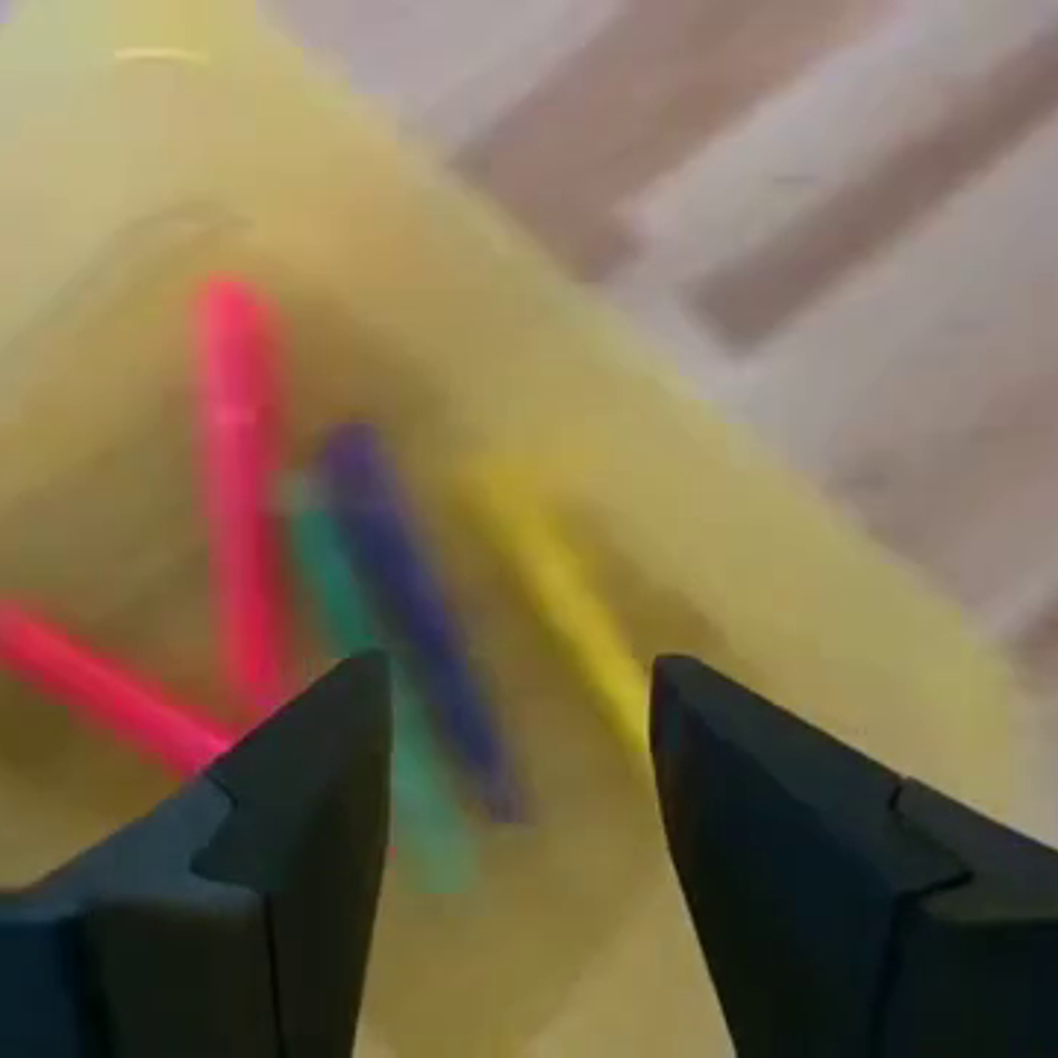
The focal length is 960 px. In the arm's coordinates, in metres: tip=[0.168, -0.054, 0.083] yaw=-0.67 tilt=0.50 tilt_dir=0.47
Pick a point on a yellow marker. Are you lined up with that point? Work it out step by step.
Yellow marker: at (545, 559)
Going straight down, the gripper lands at: (407, 673)
Offset right in the picture: about 0.028 m
Offset up in the picture: about 0.024 m
Picture right, in the arm's axes = (cos(yaw), sin(yaw)) = (cos(-0.67), sin(-0.67)) = (0.784, -0.621)
Picture up, in the arm's axes = (-sin(yaw), cos(yaw)) = (0.621, 0.784)
Move = offset right * picture right + offset up * picture up = 0.028 * (0.784, -0.621) + 0.024 * (0.621, 0.784) = (0.037, 0.001) m
New position = tip + move = (0.168, -0.054) + (0.037, 0.001) = (0.205, -0.053) m
Length of the move = sqrt(0.037^2 + 0.001^2) = 0.037 m
Lined up (within 0.02 m)? 0.037 >= 0.02, so no
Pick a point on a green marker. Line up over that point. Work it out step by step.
Green marker: at (433, 836)
Going straight down, the gripper lands at: (407, 673)
Offset right in the picture: about 0.007 m
Offset up in the picture: about -0.034 m
Picture right, in the arm's axes = (cos(yaw), sin(yaw)) = (cos(-0.67), sin(-0.67)) = (0.784, -0.621)
Picture up, in the arm's axes = (-sin(yaw), cos(yaw)) = (0.621, 0.784)
Move = offset right * picture right + offset up * picture up = 0.007 * (0.784, -0.621) + (-0.034) * (0.621, 0.784) = (-0.016, -0.031) m
New position = tip + move = (0.168, -0.054) + (-0.016, -0.031) = (0.152, -0.085) m
Length of the move = sqrt((-0.016)^2 + (-0.031)^2) = 0.035 m
Lined up to begin with (within 0.02 m)? 0.035 >= 0.02, so no
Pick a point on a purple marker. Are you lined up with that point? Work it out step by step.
Purple marker: at (357, 468)
Going straight down, the gripper lands at: (407, 673)
Offset right in the picture: about -0.010 m
Offset up in the picture: about 0.042 m
Picture right, in the arm's axes = (cos(yaw), sin(yaw)) = (cos(-0.67), sin(-0.67)) = (0.784, -0.621)
Picture up, in the arm's axes = (-sin(yaw), cos(yaw)) = (0.621, 0.784)
Move = offset right * picture right + offset up * picture up = -0.010 * (0.784, -0.621) + 0.042 * (0.621, 0.784) = (0.018, 0.039) m
New position = tip + move = (0.168, -0.054) + (0.018, 0.039) = (0.186, -0.015) m
Length of the move = sqrt(0.018^2 + 0.039^2) = 0.043 m
Lined up (within 0.02 m)? 0.043 >= 0.02, so no
